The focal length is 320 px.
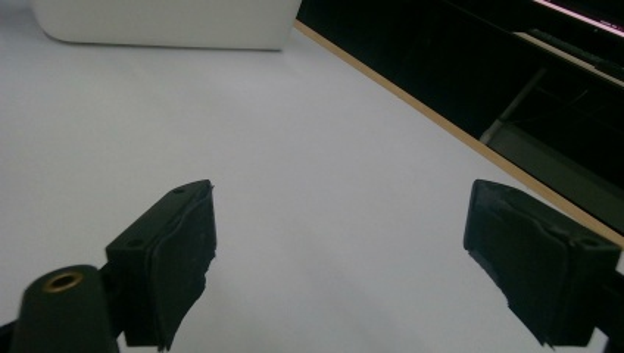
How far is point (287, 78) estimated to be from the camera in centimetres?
38.1

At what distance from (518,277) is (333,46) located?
59.4 centimetres

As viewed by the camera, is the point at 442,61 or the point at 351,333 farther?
the point at 442,61

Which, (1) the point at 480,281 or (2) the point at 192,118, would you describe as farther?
(2) the point at 192,118

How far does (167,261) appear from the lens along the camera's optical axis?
0.07 meters

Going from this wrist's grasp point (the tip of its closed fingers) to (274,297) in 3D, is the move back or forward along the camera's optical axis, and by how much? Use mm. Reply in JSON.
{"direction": "forward", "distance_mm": 57}

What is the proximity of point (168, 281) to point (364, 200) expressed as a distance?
7.92 inches

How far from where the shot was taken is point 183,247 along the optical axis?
74 millimetres

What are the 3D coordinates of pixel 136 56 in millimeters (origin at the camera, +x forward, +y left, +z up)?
(307, 169, 116)

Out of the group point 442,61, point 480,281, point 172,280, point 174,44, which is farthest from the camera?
point 442,61

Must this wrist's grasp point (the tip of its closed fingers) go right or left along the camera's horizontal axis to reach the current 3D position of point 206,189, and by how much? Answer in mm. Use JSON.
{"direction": "left", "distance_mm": 38}

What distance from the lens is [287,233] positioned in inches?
8.07

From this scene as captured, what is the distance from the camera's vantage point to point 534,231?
72mm

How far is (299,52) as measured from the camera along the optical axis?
0.47 m

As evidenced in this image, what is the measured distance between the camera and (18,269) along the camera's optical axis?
141 millimetres

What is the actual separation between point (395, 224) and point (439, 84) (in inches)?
69.99

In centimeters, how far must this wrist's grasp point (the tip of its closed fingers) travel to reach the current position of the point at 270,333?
8.7

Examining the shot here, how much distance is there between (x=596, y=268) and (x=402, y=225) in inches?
7.30

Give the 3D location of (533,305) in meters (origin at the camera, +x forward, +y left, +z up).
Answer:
(0.073, -0.051, -0.030)

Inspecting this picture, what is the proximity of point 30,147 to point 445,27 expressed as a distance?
1.70 metres

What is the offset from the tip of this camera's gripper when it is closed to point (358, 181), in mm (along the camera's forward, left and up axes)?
(159, -31, 2)

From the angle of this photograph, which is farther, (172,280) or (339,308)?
(339,308)

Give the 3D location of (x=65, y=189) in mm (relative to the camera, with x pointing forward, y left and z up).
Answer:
(178, 138, -7)

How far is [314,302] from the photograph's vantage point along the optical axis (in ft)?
0.57

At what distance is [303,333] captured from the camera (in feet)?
0.53

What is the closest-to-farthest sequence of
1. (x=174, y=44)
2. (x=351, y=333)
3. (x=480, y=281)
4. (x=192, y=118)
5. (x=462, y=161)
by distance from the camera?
1. (x=351, y=333)
2. (x=480, y=281)
3. (x=192, y=118)
4. (x=174, y=44)
5. (x=462, y=161)

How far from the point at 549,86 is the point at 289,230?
5.545 feet
